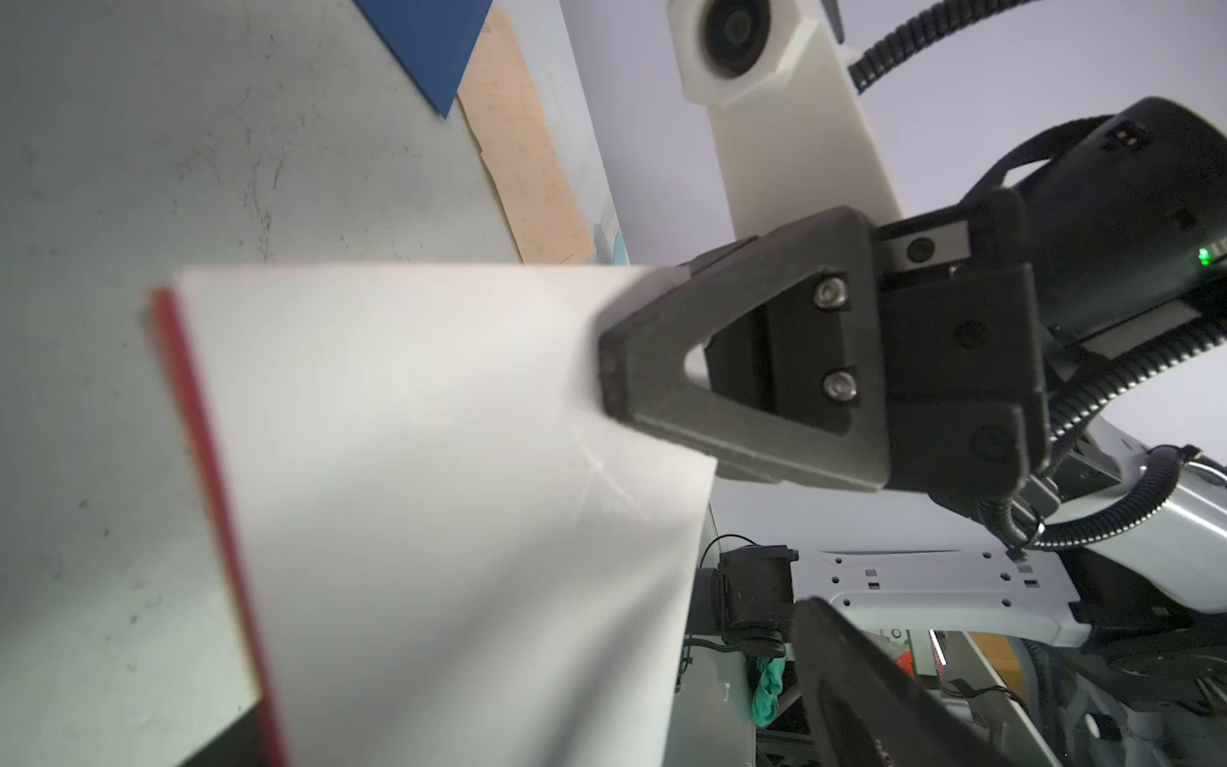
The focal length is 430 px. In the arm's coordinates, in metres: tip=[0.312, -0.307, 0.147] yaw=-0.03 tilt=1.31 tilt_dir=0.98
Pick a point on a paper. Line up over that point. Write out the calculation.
Paper: pixel (500, 102)
Spot straight below the gripper: (259, 624)
Offset right in the image ≈ 0.055 m
Offset up in the image ≈ 0.351 m
Image right, in the arm's axes = (cos(yaw), sin(yaw)) = (cos(-0.03), sin(-0.03)) = (1.000, -0.030)
Image up, in the arm's axes = (-sin(yaw), cos(yaw)) = (0.030, 1.000)
Move = offset right · image right + offset up · image up = 0.055 · (1.000, -0.030) + 0.351 · (0.030, 1.000) = (0.066, 0.349) m
New position = tip + move = (0.312, -0.307) + (0.066, 0.349) = (0.378, 0.042) m
Length of the move = √(0.066² + 0.349²) = 0.355 m
Lined up already (within 0.02 m)? 0.355 ≥ 0.02, so no
